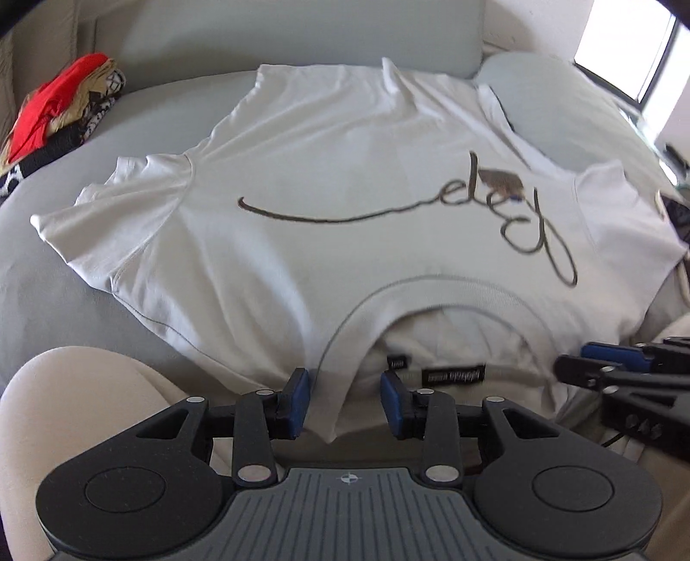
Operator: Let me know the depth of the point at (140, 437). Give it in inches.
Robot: 2.5 inches.
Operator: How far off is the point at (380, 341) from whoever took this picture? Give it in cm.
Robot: 16.3 centimeters.
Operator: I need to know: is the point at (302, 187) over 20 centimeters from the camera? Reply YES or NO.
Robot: YES.
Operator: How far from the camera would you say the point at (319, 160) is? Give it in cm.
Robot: 26.0 centimeters.
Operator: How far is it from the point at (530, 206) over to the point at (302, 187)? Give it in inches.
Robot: 7.7 inches.
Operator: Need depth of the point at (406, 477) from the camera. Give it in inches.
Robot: 2.3 inches.
